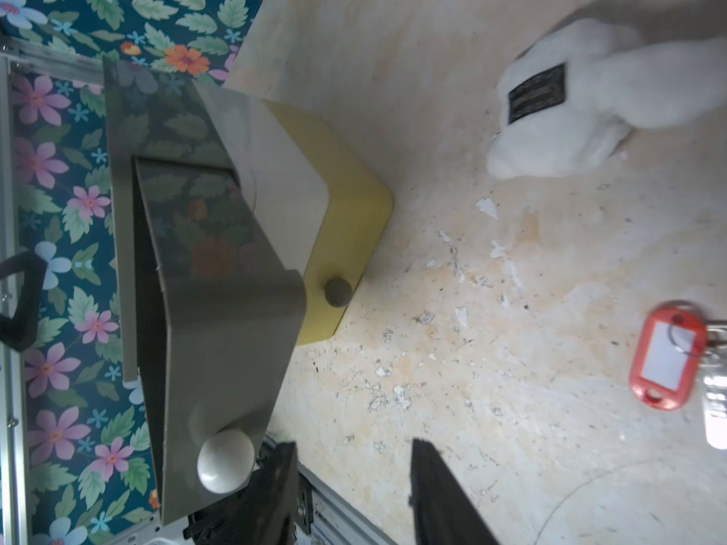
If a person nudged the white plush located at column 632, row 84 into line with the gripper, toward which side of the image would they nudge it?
Left
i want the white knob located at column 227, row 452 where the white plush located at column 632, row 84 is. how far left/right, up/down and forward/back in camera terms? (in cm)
18.2 cm right, then 16.1 cm up, then 3.2 cm back
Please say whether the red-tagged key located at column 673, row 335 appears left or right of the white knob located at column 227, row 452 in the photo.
Right
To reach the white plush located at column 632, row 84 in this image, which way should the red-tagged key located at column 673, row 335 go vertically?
Up
